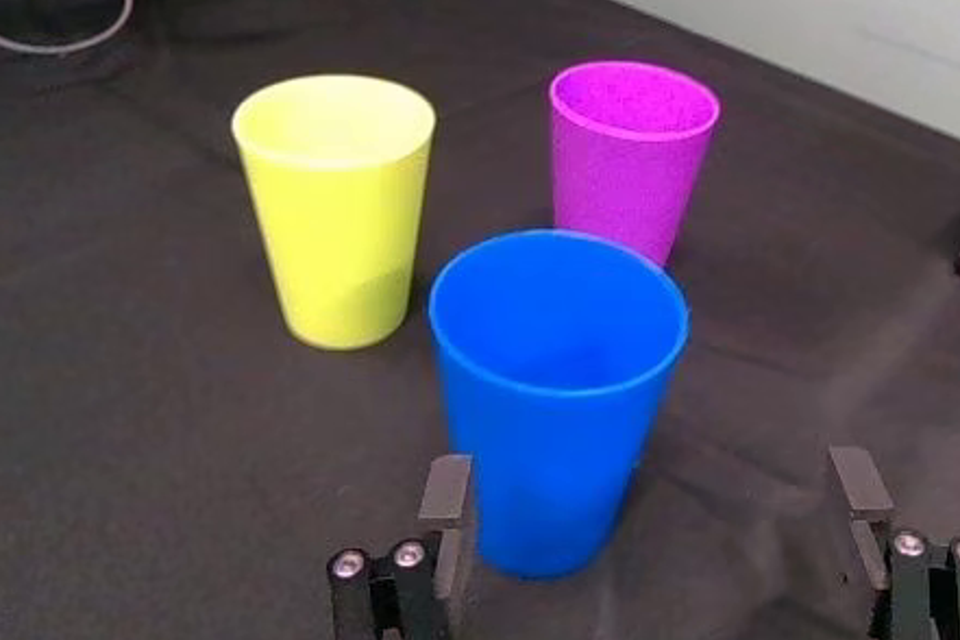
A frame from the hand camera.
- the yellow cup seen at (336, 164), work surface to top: 83 mm.
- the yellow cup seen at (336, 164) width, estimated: 53 mm.
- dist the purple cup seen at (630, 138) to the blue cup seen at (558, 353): 82 mm.
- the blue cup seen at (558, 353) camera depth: 256 mm.
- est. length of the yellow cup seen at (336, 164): 94 mm.
